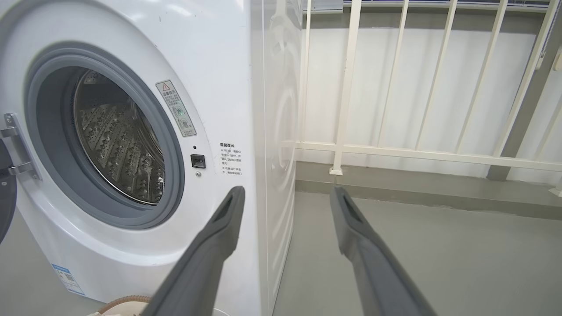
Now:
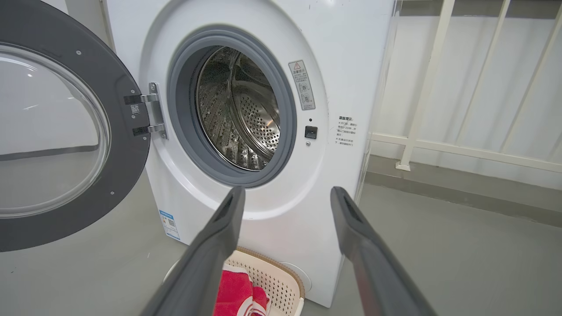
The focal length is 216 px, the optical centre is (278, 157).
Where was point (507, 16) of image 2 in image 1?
[406, 26]
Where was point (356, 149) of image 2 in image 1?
[246, 177]
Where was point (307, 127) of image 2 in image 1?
[193, 156]
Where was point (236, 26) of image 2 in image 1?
[89, 43]
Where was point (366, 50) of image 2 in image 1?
[232, 68]
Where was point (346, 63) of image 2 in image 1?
[214, 83]
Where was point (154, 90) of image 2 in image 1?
[12, 123]
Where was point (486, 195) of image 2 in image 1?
[409, 190]
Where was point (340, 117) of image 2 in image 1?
[221, 144]
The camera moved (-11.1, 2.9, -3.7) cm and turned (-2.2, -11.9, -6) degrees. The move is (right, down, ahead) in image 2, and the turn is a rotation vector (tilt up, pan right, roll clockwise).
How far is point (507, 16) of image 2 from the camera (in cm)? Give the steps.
Match in image 1: (406, 26)
Lens distortion: too large to triangulate
Depth ≈ 78.6 cm
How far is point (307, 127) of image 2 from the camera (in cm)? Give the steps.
Match in image 1: (193, 156)
Lens distortion: small
Corrected for the turn = (193, 156) rotated by (2.2, 11.9, 6) degrees = (242, 142)
Disparity in x = 242 − 307 = -65 px
Pixels from centre = 242 − 278 = -36 px
Depth = (focal length × move right − pixels from centre × move ahead) ÷ disparity = (216 × (-11.1) − (-36) × (-3.7)) ÷ (-65) = (-2397.6 − 133.2) ÷ (-65) = -2530.8 ÷ (-65) = 38.9 cm
